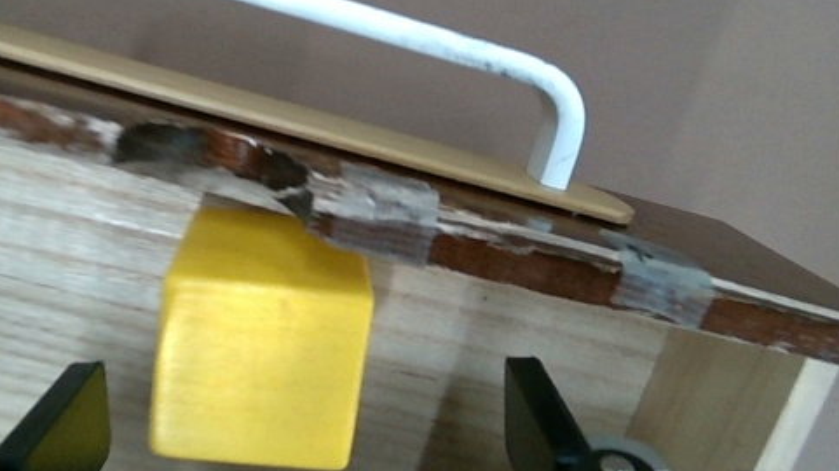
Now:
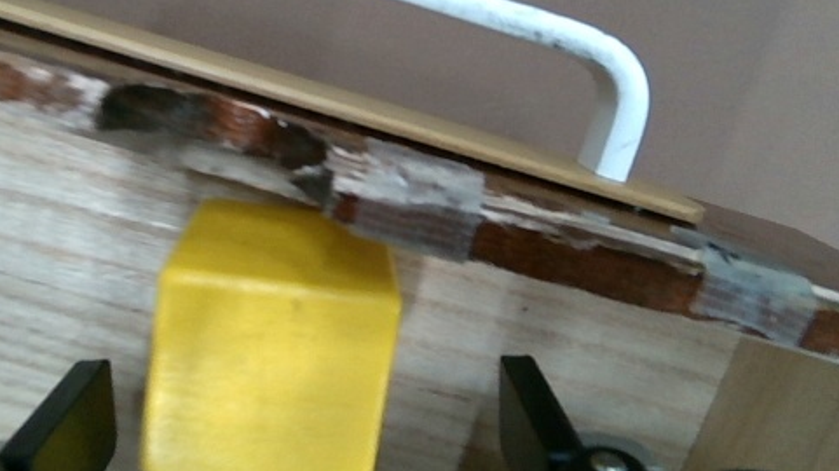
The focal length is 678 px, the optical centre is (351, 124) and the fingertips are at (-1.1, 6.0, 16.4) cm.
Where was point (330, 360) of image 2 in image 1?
[312, 350]
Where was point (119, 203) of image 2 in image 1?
[120, 213]
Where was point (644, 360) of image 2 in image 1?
[591, 340]
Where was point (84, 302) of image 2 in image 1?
[90, 302]
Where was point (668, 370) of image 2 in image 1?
[612, 348]
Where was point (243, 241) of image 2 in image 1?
[235, 248]
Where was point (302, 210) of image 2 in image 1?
[286, 218]
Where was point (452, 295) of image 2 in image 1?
[421, 288]
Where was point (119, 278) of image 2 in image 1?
[121, 280]
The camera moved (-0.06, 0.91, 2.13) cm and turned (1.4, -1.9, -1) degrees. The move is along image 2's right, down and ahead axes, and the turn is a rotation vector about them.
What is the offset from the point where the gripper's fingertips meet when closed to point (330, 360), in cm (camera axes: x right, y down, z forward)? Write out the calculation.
In image 1: (312, 350)
Lens distortion: small
Corrected for the turn = (312, 350) rotated by (-1.4, 1.9, 1) degrees = (330, 368)
Shift in y = 368 - 360 = 8 px, too small to triangulate
Depth by eye ≈ 13.5 cm
Right of the camera = (x - centre x) * depth / focal length = (330 - 351) * 13.5 / 678 = -0.4 cm
Down from the camera = (y - centre y) * depth / focal length = (360 - 124) * 13.5 / 678 = 4.7 cm
Offset = (right, down, depth) - fingertips = (-0.4, 4.7, 13.5) - (-1.1, 6.0, 16.4) = (0.7, -1.3, -2.9) cm
Between the fingers? maybe
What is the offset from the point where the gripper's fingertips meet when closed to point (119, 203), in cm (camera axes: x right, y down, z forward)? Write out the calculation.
In image 1: (120, 213)
Lens distortion: small
Corrected for the turn = (120, 213) rotated by (-1.4, 1.9, 1) degrees = (142, 225)
Shift in x = 142 - 119 = 23 px
Pixels from centre = 142 - 351 = -209 px
Depth = (focal length * move right - pixels from centre * move ahead) / shift = (678 * (-0.06) - (-209) * 2.13) / 23 = (-40.68 - (-445.17)) / 23 = 404.49 / 23 = 17.6 cm
Right of the camera = (x - centre x) * depth / focal length = (119 - 351) * 17.6 / 678 = -6.0 cm
Down from the camera = (y - centre y) * depth / focal length = (203 - 124) * 17.6 / 678 = 2.1 cm
Offset = (right, down, depth) - fingertips = (-6.0, 2.1, 17.6) - (-1.1, 6.0, 16.4) = (-4.9, -3.9, 1.2) cm
Between the fingers? no
